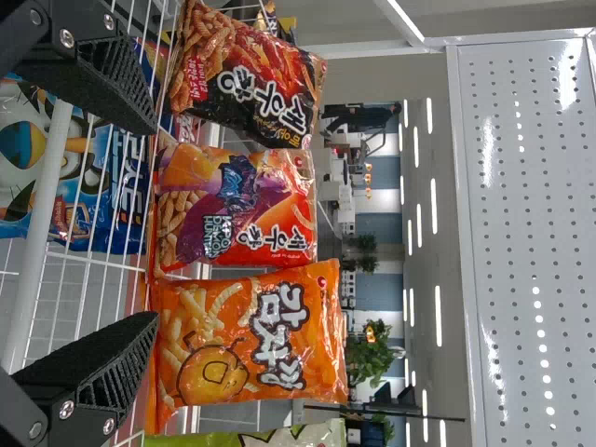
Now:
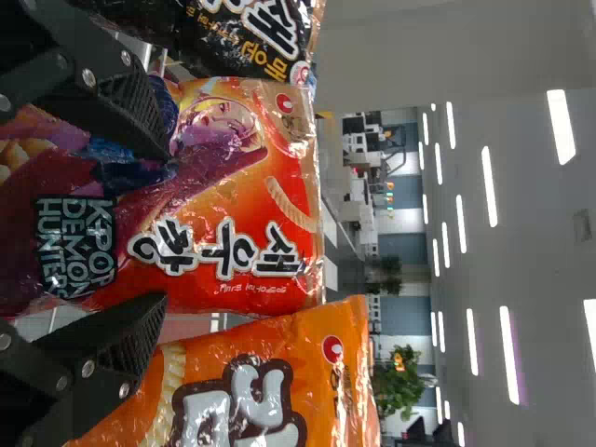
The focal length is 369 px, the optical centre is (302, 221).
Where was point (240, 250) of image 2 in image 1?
[281, 239]
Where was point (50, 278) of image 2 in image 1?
[206, 249]
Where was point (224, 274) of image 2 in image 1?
[273, 249]
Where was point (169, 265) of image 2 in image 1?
[251, 245]
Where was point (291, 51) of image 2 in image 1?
[302, 130]
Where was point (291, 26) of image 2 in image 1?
[303, 117]
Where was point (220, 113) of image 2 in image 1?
[272, 173]
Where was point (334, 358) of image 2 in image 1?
[322, 285]
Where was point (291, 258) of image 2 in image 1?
[302, 242]
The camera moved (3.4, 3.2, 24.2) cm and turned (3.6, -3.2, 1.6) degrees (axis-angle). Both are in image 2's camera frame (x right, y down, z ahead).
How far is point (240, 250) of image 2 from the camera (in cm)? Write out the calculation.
Match in image 1: (281, 239)
Lens distortion: small
With the camera's turn undone = (281, 239) rotated by (-3.6, 3.2, -1.6) degrees = (302, 263)
Shift in x = 302 − 240 = 62 px
Pixels from centre = 302 − 302 = 0 px
Depth = (focal length × move right − pixels from centre × move ahead) ÷ shift = (369 × 3.4 − 0 × 24.2) ÷ 62 = (1254.6 − 0) ÷ 62 = 1254.6 ÷ 62 = 20.2 cm
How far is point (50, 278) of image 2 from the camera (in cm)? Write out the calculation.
Match in image 1: (206, 249)
Lens distortion: small
With the camera's turn undone = (206, 249) rotated by (-3.6, 3.2, -1.6) degrees = (228, 274)
Shift in x = 228 − 50 = 178 px
Pixels from centre = 228 − 302 = -74 px
Depth = (focal length × move right − pixels from centre × move ahead) ÷ shift = (369 × 3.4 − (-74) × 24.2) ÷ 178 = (1254.6 − (-1790.8)) ÷ 178 = 3045.4 ÷ 178 = 17.1 cm
